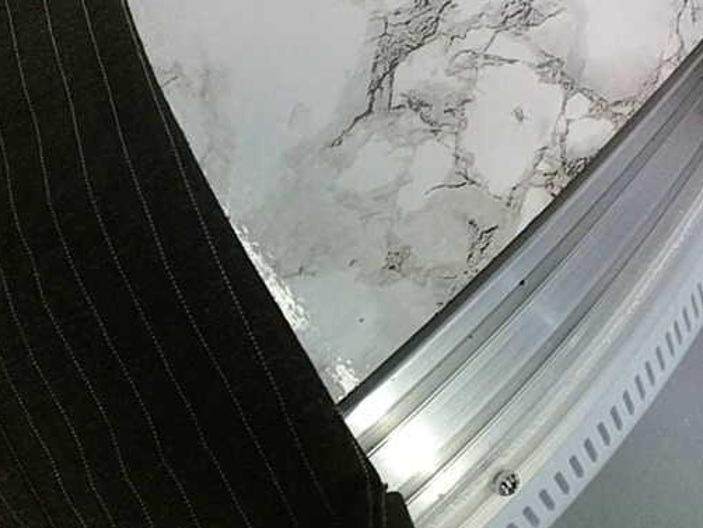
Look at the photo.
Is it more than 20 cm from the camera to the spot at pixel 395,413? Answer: nope
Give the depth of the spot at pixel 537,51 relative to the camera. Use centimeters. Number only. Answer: 16.6
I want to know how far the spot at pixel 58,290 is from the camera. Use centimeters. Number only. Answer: 11.1
